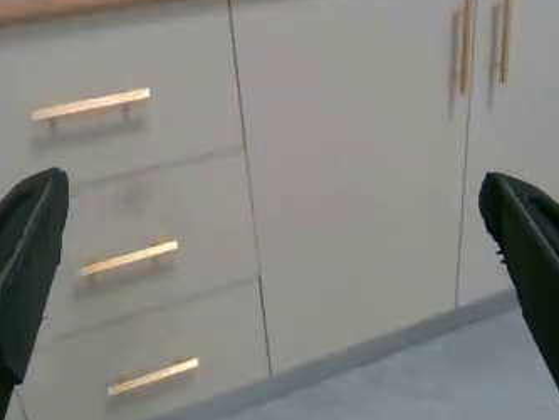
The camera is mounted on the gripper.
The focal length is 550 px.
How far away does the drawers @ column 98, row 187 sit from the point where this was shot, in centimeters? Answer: Estimated at 75.2 centimeters.
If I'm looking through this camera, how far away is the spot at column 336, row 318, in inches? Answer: Somewhere near 42.0 inches.
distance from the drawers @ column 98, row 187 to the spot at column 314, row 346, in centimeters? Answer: Looks like 54.2 centimeters.
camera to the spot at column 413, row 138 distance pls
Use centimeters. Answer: Depth: 97.3 centimeters.
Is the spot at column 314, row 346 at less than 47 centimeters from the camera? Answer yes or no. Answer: No.
